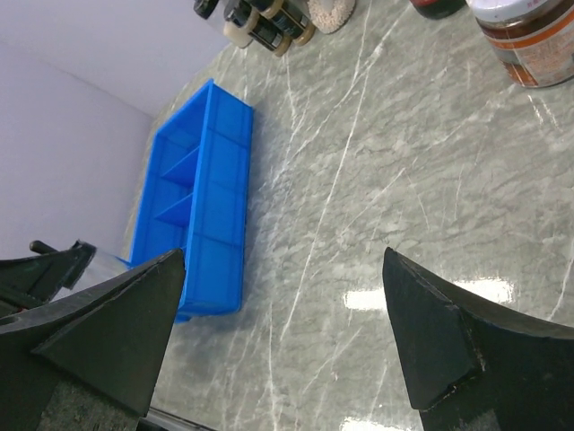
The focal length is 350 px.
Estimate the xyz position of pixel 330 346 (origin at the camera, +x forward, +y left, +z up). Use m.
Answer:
(0.341, -0.035, -0.128)

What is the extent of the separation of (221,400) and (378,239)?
284mm

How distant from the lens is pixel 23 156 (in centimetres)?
78.1

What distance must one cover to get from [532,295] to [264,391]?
282mm

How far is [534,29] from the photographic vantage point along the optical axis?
0.723 feet

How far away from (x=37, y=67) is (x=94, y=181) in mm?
301

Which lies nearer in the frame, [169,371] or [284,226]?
[284,226]

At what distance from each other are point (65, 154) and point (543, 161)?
946mm

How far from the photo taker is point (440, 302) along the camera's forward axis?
8.9 centimetres

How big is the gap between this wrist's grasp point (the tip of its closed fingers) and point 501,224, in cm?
19.8

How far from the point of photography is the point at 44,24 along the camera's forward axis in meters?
0.755

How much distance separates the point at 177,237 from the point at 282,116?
271 millimetres

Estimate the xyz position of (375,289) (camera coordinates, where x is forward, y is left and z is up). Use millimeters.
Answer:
(324, -75, -70)

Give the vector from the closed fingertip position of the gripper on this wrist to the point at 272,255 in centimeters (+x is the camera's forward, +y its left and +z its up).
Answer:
(29.5, 2.2, -3.4)

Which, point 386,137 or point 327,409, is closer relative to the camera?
point 327,409

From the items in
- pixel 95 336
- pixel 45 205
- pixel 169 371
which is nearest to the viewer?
pixel 95 336

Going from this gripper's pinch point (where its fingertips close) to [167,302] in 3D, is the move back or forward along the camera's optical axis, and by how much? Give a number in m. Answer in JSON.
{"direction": "back", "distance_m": 0.020}

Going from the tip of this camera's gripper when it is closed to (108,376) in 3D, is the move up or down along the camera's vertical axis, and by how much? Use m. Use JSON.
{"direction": "down", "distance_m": 0.023}

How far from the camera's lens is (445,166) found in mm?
310

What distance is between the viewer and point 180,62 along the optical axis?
0.829 m

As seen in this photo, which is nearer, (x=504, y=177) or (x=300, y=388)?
(x=504, y=177)

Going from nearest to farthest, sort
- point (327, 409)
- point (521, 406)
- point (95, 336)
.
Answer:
point (521, 406) → point (95, 336) → point (327, 409)

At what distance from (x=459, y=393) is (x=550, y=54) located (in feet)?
0.842

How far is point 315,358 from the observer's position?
349 mm

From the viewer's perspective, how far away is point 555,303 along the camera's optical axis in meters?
0.226

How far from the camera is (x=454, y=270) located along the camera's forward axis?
279mm

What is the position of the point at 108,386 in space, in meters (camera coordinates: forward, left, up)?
(0.090, 0.047, -0.044)
